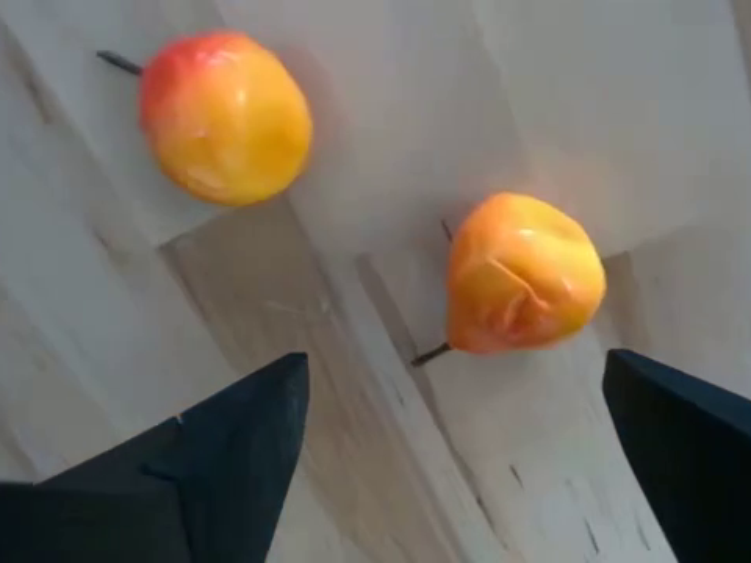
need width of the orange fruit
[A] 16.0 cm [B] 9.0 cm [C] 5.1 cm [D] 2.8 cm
[D]
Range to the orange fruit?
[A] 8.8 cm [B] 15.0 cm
[A]
